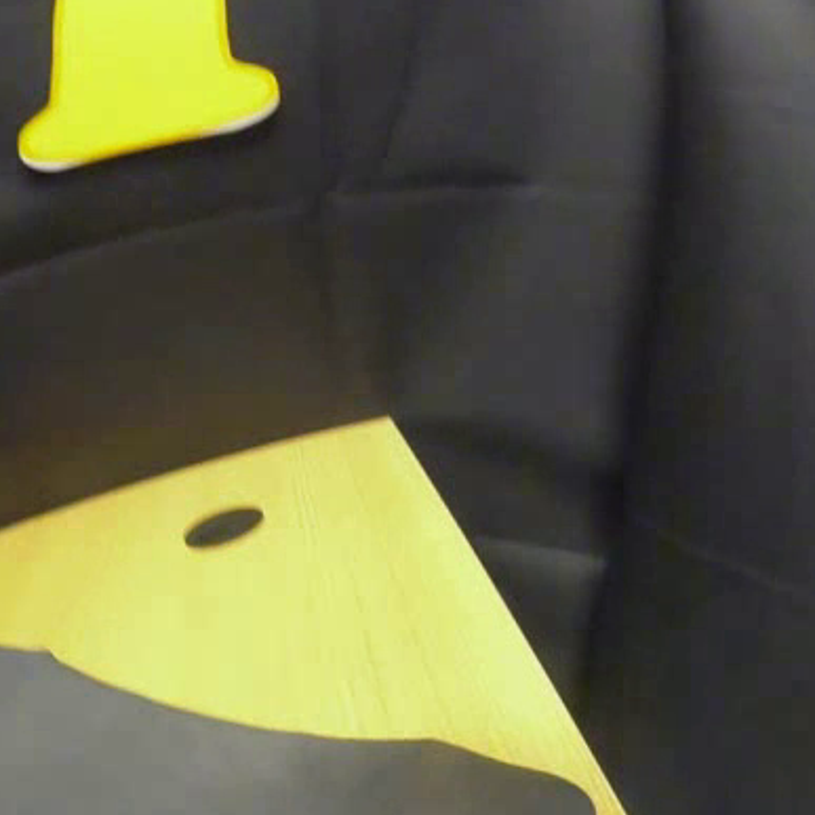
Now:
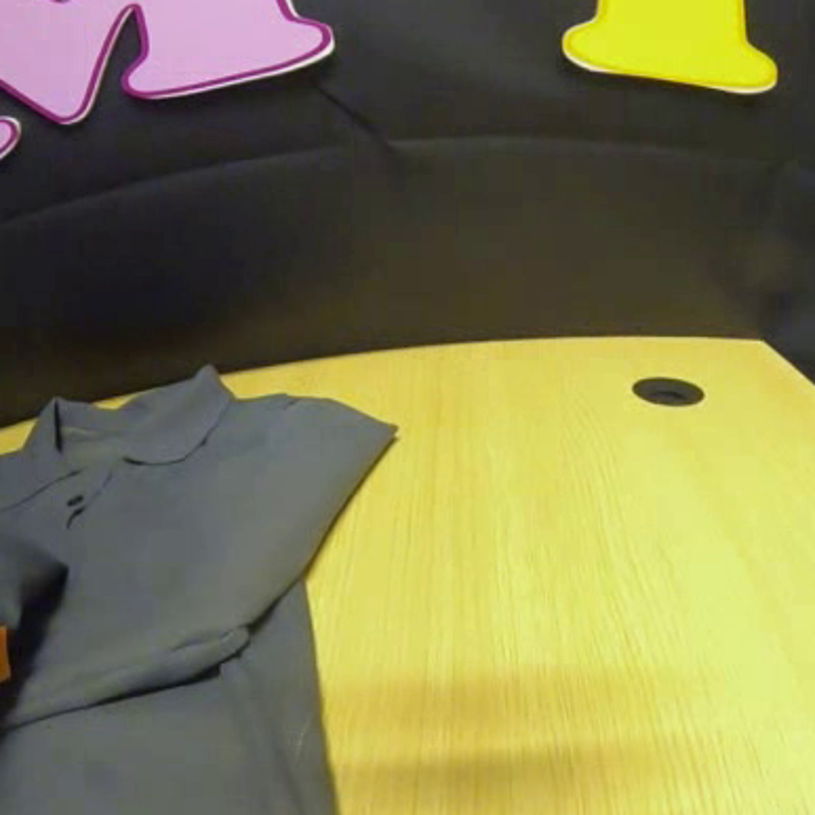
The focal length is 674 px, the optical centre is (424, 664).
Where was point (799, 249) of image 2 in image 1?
[388, 295]
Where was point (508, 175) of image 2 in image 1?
[18, 320]
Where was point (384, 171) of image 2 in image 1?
out of view
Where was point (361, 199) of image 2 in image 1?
out of view
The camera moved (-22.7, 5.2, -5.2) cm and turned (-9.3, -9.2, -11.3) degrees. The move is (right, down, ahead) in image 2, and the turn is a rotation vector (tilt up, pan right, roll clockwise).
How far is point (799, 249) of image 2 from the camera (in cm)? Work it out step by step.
In image 1: (388, 295)
Lens distortion: too large to triangulate
Estimated depth: about 41.8 cm
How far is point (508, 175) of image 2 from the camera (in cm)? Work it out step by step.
In image 1: (18, 320)
Lens distortion: too large to triangulate
Estimated depth: about 38.3 cm
